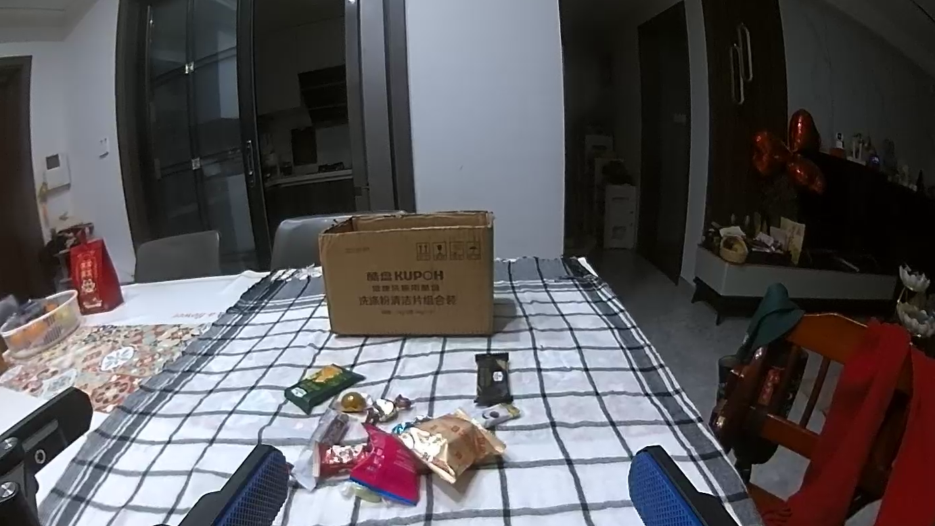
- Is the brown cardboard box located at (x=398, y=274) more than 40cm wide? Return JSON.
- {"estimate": false}
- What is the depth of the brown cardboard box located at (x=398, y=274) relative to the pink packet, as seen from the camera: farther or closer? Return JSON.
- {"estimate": "farther"}
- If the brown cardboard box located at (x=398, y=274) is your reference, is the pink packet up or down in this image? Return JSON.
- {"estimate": "down"}
